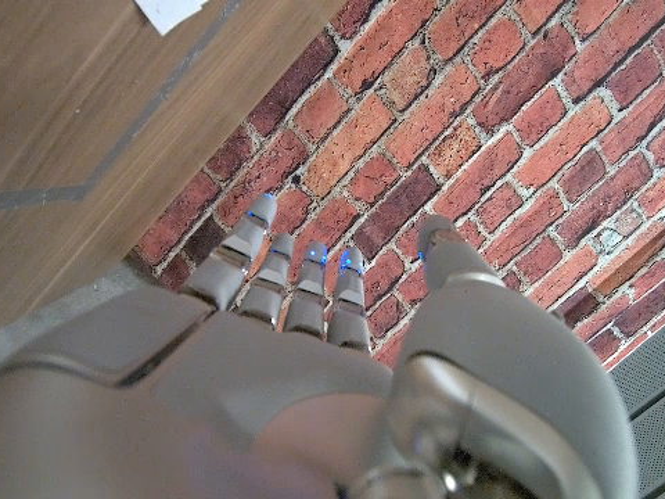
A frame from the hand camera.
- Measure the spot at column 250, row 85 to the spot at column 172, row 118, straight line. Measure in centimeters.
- Approx. 14 centimeters.
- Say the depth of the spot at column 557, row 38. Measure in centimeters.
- Approx. 51 centimeters.
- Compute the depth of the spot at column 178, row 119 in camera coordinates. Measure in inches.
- Approx. 14 inches.
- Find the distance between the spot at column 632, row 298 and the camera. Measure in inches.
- Approx. 24 inches.
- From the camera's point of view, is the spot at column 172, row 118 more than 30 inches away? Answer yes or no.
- No.
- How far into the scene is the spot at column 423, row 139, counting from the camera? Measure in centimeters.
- Approx. 54 centimeters.
